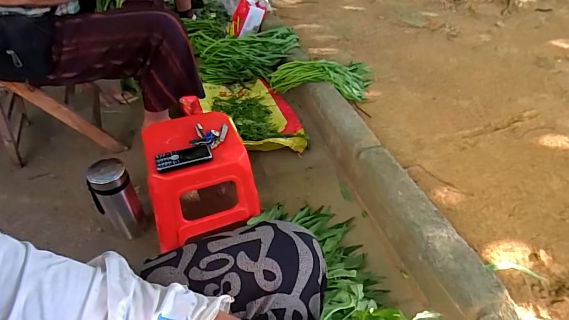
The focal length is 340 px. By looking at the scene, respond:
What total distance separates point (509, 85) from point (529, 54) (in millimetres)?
338

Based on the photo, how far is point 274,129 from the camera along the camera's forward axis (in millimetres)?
1255

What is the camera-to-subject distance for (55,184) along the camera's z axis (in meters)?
1.05

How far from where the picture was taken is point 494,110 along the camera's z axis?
1267 mm

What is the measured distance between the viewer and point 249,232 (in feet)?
1.35

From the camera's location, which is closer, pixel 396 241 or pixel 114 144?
pixel 396 241

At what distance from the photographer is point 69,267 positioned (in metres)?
0.32

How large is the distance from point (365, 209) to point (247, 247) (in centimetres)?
68.6

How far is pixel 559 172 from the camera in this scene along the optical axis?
1.03m

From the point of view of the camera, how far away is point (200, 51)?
55.94 inches

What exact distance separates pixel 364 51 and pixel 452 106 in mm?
531

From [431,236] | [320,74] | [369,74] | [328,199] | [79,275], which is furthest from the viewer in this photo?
[369,74]

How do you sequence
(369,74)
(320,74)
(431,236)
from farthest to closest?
(369,74), (320,74), (431,236)

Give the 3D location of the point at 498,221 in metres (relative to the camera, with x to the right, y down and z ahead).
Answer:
(0.554, 0.159, 0.892)

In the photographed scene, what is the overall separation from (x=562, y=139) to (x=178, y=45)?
1.25 meters

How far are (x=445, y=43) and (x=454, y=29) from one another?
0.20 metres

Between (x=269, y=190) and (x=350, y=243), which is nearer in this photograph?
(x=350, y=243)

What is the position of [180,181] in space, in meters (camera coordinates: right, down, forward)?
(-0.235, 0.048, 0.775)

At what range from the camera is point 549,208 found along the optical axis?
0.92m

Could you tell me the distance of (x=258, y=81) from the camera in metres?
1.46

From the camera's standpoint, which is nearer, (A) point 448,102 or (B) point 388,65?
(A) point 448,102

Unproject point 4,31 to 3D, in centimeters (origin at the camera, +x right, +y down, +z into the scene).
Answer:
(-63.9, -29.3, 78.5)

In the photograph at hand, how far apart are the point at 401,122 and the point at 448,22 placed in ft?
3.41
